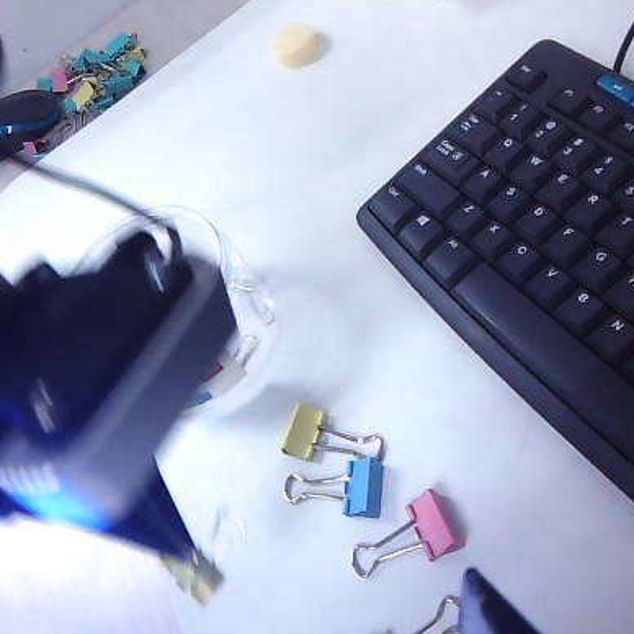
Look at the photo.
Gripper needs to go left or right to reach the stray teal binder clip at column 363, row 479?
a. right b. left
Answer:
a. right
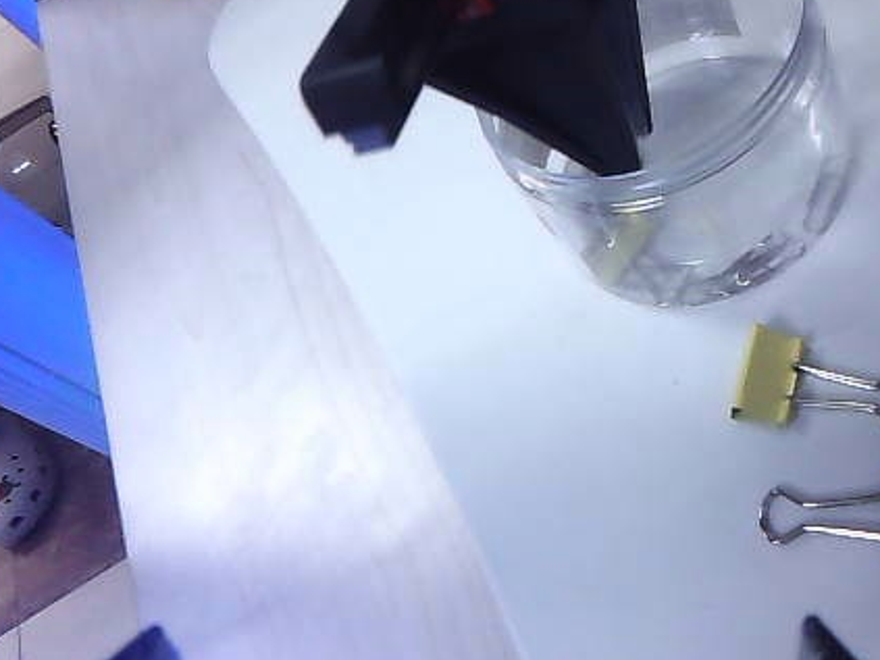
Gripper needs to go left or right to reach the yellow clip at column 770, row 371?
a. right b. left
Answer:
a. right
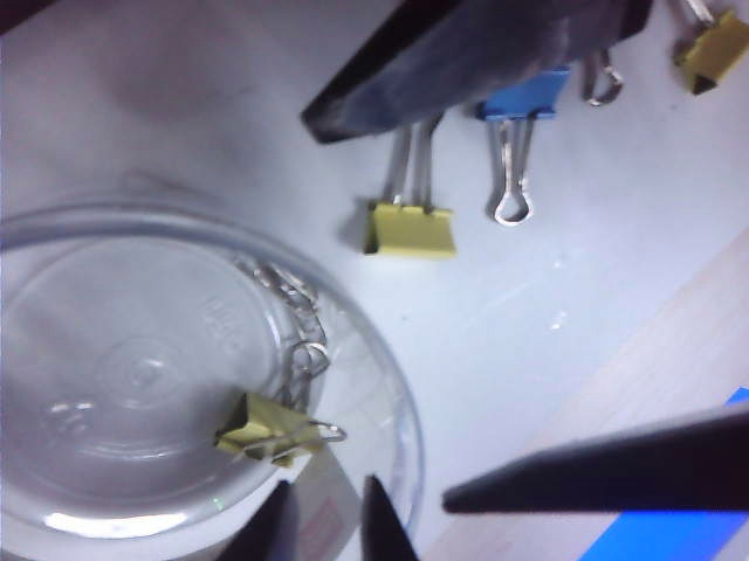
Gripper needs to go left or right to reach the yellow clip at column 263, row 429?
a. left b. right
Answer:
a. left
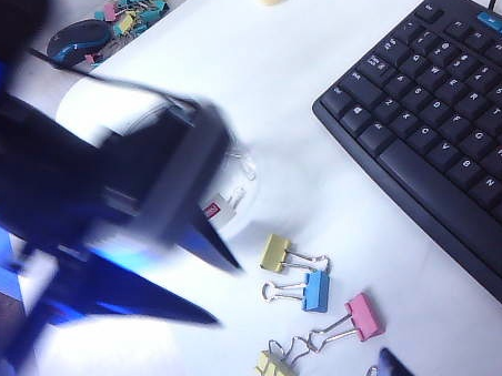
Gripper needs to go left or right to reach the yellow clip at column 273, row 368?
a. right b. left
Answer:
a. right
